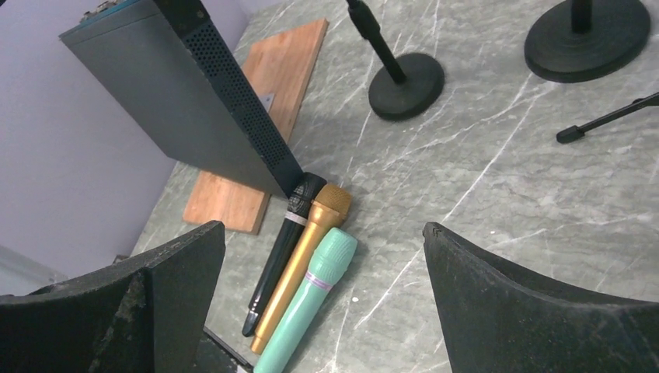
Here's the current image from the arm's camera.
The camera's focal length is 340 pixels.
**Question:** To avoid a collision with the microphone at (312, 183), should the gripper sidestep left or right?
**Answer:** right

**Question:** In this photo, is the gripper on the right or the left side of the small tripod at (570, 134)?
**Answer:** left

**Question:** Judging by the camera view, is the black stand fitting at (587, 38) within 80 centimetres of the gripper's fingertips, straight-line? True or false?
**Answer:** true

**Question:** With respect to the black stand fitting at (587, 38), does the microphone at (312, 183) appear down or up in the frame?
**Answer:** down

